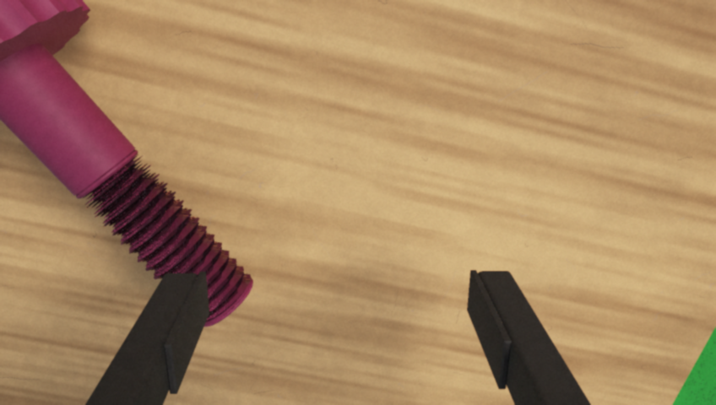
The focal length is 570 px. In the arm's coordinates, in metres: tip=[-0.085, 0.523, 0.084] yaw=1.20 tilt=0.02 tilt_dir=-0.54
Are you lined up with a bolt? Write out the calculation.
Bolt: at (101, 153)
Going straight down, the gripper lands at: (339, 219)
Error right in the picture ≈ -0.058 m
Error up in the picture ≈ 0.031 m
Picture right, in the arm's axes = (cos(yaw), sin(yaw)) = (cos(1.20), sin(1.20)) = (0.362, 0.932)
Picture up, in the arm's axes = (-sin(yaw), cos(yaw)) = (-0.932, 0.362)
Move = error right * picture right + error up * picture up = -0.058 * (0.362, 0.932) + 0.031 * (-0.932, 0.362) = (-0.050, -0.043) m
Target = tip + move = (-0.085, 0.523) + (-0.050, -0.043) = (-0.135, 0.480) m
Length of the move = sqrt((-0.050)^2 + (-0.043)^2) = 0.066 m
Lined up (within 0.02 m)? 0.066 >= 0.02, so no
